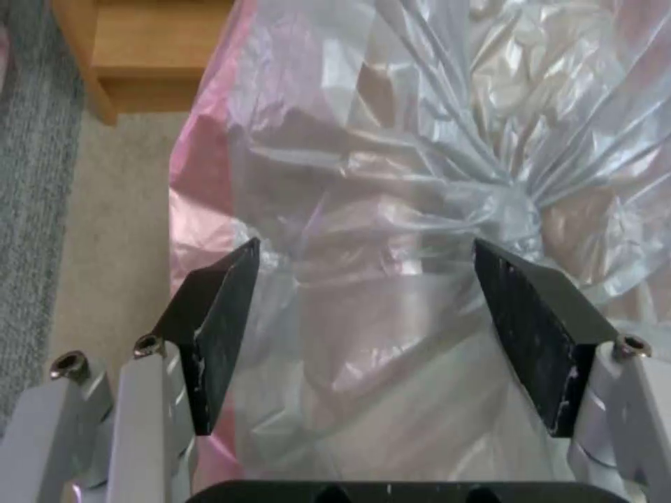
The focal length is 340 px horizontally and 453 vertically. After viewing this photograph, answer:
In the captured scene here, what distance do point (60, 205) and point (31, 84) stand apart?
14.6 centimetres

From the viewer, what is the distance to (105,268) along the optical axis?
36.7 cm

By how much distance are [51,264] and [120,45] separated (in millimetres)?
197

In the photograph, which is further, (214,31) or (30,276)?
(214,31)

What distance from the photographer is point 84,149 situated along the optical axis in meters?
0.409

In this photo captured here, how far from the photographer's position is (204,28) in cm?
42.3

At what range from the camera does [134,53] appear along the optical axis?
389 millimetres

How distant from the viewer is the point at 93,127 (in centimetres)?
42.1

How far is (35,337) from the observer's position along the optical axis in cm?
33.2

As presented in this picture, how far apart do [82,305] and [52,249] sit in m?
0.062

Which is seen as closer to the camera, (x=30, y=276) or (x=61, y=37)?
(x=30, y=276)

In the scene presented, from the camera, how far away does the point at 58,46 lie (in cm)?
45.2

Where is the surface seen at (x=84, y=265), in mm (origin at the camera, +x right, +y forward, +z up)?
(-266, 363, -13)

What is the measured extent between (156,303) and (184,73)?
20.1 cm

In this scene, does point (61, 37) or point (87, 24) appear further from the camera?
point (61, 37)

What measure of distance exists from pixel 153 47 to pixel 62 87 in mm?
142

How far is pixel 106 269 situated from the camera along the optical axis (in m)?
0.366

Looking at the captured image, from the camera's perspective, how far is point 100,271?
365 mm

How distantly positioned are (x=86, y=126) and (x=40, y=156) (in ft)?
0.177

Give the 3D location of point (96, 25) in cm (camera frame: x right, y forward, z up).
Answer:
(-27.5, 39.4, 19.4)

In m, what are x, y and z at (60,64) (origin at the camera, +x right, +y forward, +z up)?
(-0.357, 0.444, 0.181)
